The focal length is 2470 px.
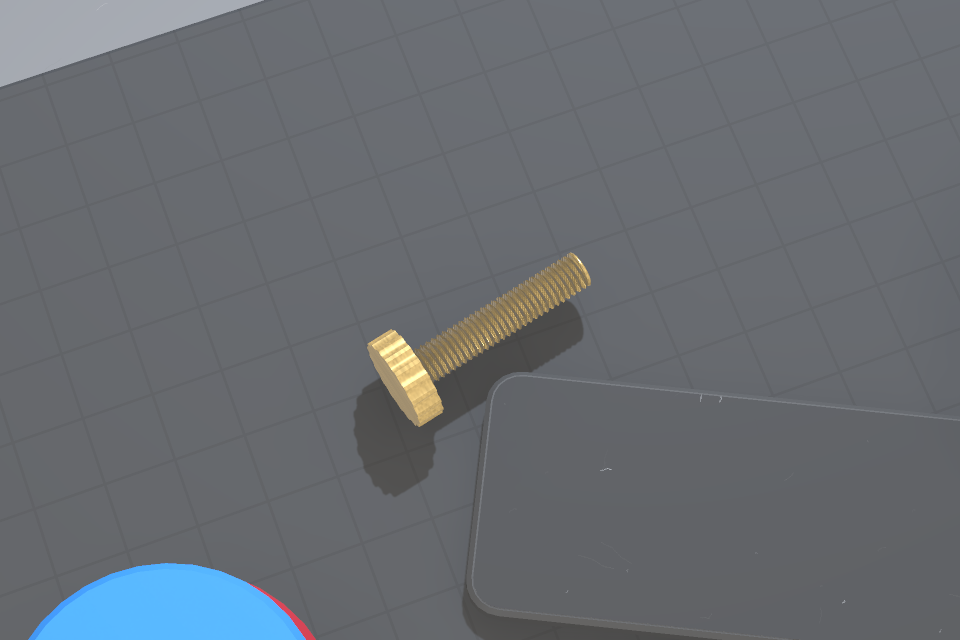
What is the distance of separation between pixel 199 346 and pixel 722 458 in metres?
0.160

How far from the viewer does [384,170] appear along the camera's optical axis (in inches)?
30.05

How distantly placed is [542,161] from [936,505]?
160 mm

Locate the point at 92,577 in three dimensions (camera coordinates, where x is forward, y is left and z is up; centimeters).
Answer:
(71.9, 11.3, -7.5)

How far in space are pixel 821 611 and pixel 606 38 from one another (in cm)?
19.6

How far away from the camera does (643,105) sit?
30.36 inches

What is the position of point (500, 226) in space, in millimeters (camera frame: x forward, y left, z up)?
(757, -6, 29)

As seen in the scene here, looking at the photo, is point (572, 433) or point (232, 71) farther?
point (232, 71)

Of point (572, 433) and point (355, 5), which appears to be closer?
point (572, 433)

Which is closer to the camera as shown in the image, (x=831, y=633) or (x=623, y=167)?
(x=831, y=633)

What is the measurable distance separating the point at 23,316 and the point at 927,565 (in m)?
0.279

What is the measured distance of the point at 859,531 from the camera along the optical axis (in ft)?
2.347

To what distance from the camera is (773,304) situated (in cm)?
74.8

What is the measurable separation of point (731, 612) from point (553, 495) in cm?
6.1

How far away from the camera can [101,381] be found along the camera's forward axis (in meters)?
0.739

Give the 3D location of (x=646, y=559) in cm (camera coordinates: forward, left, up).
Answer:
(71.2, -4.8, -6.9)

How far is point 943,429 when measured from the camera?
2.383 feet

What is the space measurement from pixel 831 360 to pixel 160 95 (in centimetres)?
22.3

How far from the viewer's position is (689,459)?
2.372ft

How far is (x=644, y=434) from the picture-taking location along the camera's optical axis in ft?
2.380

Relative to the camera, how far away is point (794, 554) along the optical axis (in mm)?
713
